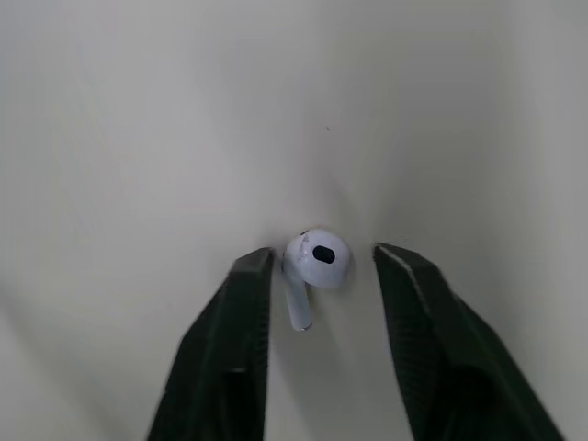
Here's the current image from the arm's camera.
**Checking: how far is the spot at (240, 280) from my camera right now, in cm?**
approx. 7.7 cm

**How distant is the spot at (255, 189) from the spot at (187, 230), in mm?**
approx. 22 mm

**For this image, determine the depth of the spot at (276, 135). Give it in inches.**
approx. 3.7 in

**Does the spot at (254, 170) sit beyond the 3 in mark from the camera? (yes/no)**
yes

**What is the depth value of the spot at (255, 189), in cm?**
approx. 9.7 cm

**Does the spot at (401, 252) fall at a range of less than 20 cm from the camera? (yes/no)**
yes

